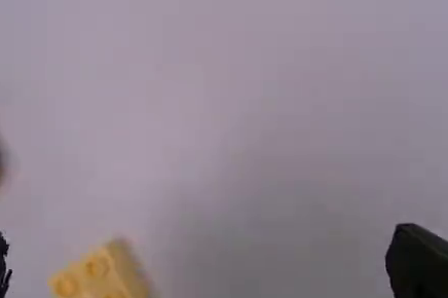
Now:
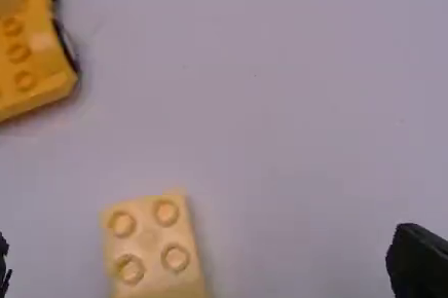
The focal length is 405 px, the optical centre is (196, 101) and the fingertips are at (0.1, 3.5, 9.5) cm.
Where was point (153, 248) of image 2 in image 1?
out of view
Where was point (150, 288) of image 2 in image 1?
out of view
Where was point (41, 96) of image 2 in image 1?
out of view
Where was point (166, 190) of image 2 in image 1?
[95, 248]
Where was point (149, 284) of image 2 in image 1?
out of view
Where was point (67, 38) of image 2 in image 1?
out of view
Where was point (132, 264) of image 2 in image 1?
out of view
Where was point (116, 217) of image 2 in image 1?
[61, 284]
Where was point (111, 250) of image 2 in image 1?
out of view
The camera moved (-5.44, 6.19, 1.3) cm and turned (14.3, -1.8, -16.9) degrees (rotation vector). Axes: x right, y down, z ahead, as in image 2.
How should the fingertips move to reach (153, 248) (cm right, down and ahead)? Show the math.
Match in image 1: out of view, so can't triangulate
Depth ≈ 14.3 cm
Right of the camera = (x − centre x) × depth ÷ focal length = (153 − 196) × 14.3 ÷ 405 = -1.5 cm
Down from the camera = (y − centre y) × depth ÷ focal length = (248 − 101) × 14.3 ÷ 405 = 5.2 cm
Offset = (right, down, depth) − fingertips = (-1.5, 5.2, 14.3) − (0.1, 3.5, 9.5) = (-1.6, 1.7, 4.8) cm
If I closed now, would that point be between the fingertips? no
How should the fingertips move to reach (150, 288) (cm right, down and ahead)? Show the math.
Match in image 1: out of view, so can't triangulate
Depth ≈ 13.6 cm
Right of the camera = (x − centre x) × depth ÷ focal length = (150 − 196) × 13.6 ÷ 405 = -1.5 cm
Down from the camera = (y − centre y) × depth ÷ focal length = (288 − 101) × 13.6 ÷ 405 = 6.3 cm
Offset = (right, down, depth) − fingertips = (-1.5, 6.3, 13.6) − (0.1, 3.5, 9.5) = (-1.6, 2.8, 4.1) cm
If I closed now, would that point be between the fingertips? no
